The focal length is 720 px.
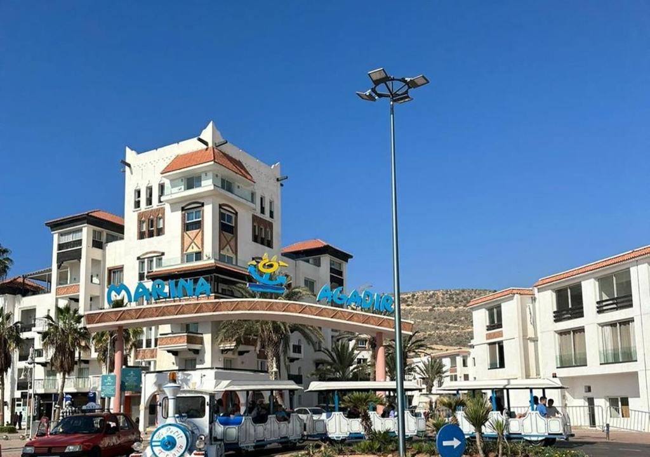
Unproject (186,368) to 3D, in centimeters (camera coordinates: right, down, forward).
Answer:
(-1015, 1029, 5312)

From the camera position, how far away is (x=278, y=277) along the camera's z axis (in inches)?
1892

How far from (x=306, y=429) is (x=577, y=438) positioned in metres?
14.0

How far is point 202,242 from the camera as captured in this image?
55.3m

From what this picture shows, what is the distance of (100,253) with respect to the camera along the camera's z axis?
208 ft

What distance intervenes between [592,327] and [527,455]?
2618cm

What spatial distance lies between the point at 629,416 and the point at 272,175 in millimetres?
36766

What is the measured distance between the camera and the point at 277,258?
60.2 m

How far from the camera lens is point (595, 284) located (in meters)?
42.6

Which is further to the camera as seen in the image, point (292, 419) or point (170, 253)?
point (170, 253)

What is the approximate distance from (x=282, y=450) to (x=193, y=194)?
3247cm

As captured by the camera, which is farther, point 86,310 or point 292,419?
point 86,310

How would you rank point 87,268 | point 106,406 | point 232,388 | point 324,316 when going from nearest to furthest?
1. point 232,388
2. point 324,316
3. point 106,406
4. point 87,268

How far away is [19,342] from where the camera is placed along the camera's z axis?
188 ft

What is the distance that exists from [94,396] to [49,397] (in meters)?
13.5

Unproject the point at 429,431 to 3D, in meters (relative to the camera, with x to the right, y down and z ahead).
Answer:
(4.83, 9.40, 33.41)

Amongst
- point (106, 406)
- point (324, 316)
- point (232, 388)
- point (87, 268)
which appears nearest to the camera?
point (232, 388)

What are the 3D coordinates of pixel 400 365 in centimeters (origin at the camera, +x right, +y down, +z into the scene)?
(199, 361, 1900)

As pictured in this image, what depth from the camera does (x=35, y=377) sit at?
2530 inches

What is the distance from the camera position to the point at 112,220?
216 ft

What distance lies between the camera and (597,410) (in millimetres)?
42906

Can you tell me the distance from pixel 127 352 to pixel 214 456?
36.2 meters

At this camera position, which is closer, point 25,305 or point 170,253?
point 170,253
